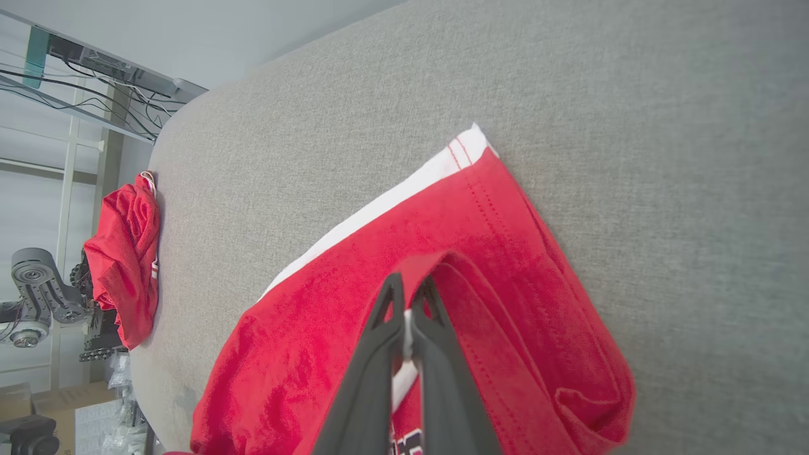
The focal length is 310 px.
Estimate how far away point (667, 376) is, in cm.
10.9
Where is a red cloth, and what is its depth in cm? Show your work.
Pixel: (122, 247)
Edges: (87, 259), (156, 261)
Size in the image = sqrt((156 - 87)^2 + (261 - 259)^2) = 69 px
True size ≈ 7.9 cm
Depth = focal length * true size / size in the image = 310 * 7.9 / 69 = 35.5 cm
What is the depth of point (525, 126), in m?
0.157
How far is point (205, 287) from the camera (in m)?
0.293
